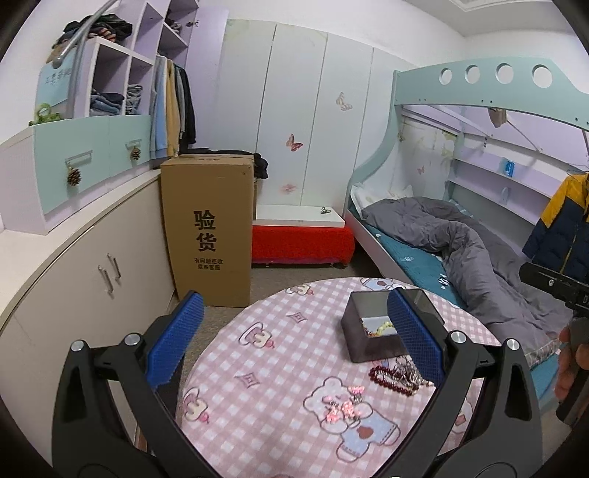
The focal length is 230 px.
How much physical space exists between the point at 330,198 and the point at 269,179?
51.4cm

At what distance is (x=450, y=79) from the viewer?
886 millimetres

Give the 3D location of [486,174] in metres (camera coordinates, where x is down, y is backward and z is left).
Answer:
(-0.470, -1.457, -1.688)

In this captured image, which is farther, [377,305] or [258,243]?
[258,243]

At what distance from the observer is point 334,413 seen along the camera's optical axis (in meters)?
0.205

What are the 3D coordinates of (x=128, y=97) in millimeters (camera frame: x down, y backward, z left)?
(-571, -673, 742)

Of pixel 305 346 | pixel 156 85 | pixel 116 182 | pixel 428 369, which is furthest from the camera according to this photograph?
pixel 156 85

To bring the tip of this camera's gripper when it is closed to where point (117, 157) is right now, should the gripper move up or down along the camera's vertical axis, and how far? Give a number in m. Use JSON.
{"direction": "up", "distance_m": 0.303}

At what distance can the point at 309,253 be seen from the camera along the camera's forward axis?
159.2 centimetres

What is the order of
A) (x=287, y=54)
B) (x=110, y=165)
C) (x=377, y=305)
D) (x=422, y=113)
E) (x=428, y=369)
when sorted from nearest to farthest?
(x=428, y=369), (x=377, y=305), (x=110, y=165), (x=287, y=54), (x=422, y=113)

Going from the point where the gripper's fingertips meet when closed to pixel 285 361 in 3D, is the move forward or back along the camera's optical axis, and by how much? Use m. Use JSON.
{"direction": "forward", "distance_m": 0.147}

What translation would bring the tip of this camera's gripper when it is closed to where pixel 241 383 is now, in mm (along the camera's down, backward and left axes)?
(166, -103, 69)

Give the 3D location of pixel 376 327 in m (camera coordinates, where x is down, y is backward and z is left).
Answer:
(0.171, -0.344, -0.136)

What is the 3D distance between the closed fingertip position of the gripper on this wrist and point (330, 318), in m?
0.268

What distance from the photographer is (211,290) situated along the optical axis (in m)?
1.170

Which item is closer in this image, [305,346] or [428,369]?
[428,369]

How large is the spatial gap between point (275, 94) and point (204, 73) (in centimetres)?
53.9

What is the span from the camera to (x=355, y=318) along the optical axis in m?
0.296

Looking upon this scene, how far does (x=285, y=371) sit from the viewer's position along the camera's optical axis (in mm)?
261

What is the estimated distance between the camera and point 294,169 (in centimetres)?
168.7

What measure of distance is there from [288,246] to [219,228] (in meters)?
0.597

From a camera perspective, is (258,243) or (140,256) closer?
(140,256)

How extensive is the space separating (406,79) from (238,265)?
1.750 m

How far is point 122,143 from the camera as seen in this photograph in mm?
663

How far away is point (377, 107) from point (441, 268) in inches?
50.77

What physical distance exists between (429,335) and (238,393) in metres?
0.255

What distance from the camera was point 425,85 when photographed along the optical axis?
3.678 feet
